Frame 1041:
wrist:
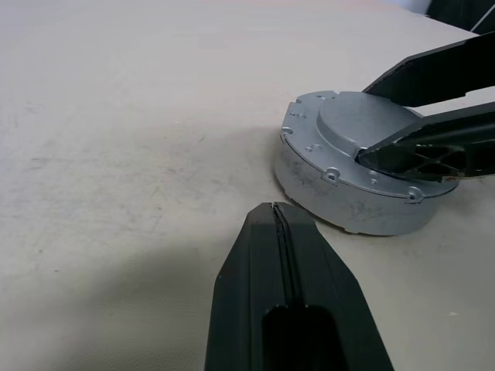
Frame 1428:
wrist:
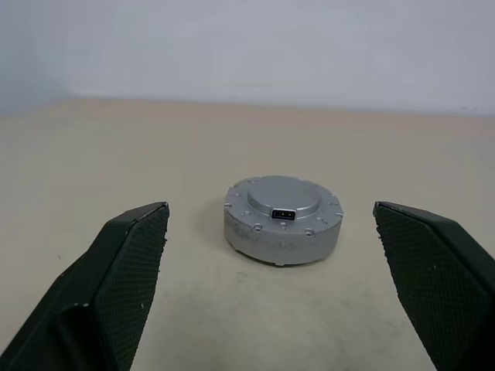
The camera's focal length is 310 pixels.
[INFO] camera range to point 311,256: 20.4 centimetres
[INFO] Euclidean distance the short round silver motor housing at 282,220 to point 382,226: 11.0 centimetres
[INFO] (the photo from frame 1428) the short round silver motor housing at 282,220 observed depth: 20.6 centimetres
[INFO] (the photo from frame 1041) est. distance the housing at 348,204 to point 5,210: 14.9 centimetres
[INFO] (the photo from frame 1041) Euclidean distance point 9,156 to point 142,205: 7.8 centimetres
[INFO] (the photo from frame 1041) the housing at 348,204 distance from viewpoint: 13.1 centimetres
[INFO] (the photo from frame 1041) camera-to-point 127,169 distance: 15.9 centimetres
